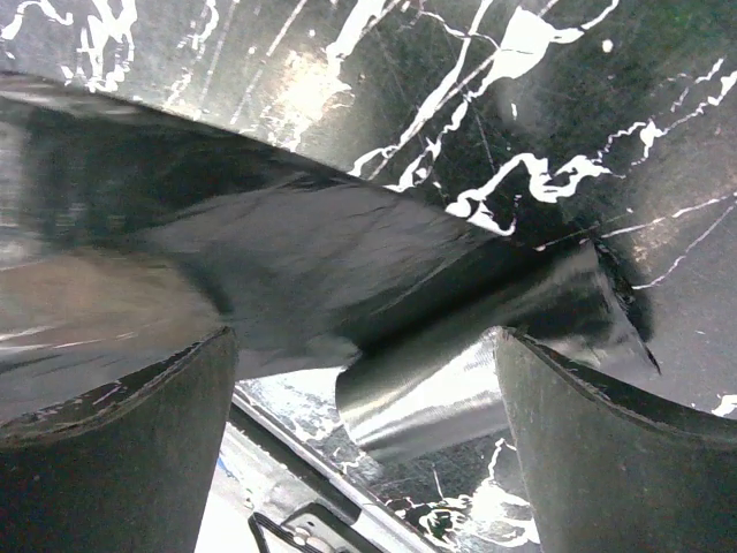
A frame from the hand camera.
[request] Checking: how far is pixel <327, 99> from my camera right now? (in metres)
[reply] 0.165
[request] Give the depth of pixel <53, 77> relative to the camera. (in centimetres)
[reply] 21.3
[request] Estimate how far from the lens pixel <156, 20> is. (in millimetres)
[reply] 175
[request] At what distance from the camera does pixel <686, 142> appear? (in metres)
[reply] 0.129
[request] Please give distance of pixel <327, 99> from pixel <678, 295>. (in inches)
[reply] 5.6
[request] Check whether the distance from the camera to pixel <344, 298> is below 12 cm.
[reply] no
